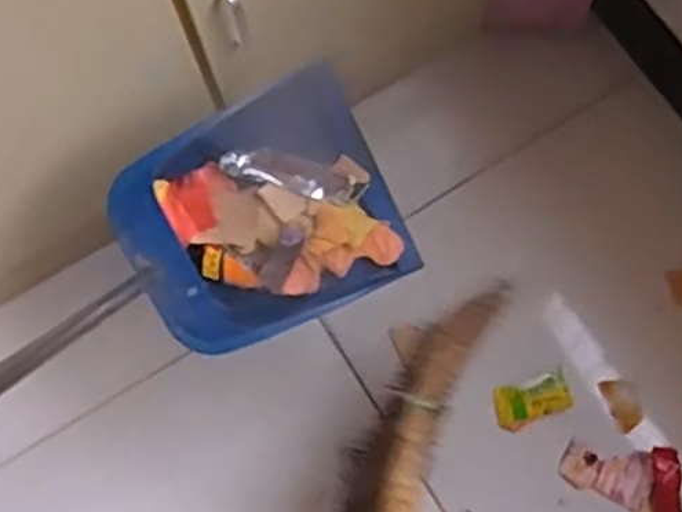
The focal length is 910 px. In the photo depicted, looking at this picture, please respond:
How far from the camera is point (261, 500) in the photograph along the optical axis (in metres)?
1.224

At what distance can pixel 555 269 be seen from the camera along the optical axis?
4.107ft

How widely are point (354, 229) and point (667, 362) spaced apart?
0.518 m

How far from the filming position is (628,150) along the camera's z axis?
4.072 ft

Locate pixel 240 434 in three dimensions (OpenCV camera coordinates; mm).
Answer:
(-134, 239, 1237)

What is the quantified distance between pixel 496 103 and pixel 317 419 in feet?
2.007

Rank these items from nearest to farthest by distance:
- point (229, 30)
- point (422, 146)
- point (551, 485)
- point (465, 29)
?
point (229, 30), point (551, 485), point (465, 29), point (422, 146)

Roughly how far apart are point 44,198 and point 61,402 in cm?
31.3

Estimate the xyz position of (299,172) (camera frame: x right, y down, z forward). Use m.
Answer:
(-0.042, -0.086, 0.940)

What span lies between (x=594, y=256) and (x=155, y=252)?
62.8cm

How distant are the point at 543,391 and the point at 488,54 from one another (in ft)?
1.857

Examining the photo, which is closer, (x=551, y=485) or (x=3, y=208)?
(x=3, y=208)

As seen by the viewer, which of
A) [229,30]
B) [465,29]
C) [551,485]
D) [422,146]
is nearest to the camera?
[229,30]

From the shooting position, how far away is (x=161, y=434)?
1238 millimetres

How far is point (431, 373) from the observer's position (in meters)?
0.988

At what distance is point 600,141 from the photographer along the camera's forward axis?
1252mm

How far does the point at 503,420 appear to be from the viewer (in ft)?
3.929

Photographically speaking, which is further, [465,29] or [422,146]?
[422,146]

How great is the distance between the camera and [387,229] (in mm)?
964

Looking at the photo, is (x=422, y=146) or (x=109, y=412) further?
(x=422, y=146)

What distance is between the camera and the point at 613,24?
4.346 ft

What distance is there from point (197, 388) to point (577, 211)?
57.4 cm

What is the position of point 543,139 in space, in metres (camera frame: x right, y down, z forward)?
(0.286, -0.165, 1.273)
